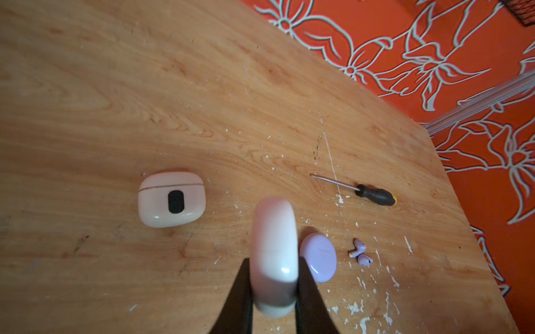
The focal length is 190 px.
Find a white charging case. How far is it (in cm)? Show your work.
Pixel: (171, 196)
Opposite edges: (168, 172), (174, 225)
Size in the image = √((174 - 168)² + (225 - 172)²) = 53 px
Actual size ≈ 4.5 cm
Distance from the camera = focal length · actual size / size in the image = 190 · 4.5 / 53 = 16.1 cm
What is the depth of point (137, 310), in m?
0.141
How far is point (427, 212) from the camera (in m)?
0.442
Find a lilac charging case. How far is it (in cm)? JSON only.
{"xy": [316, 249], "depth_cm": 22.0}
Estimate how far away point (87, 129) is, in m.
0.170
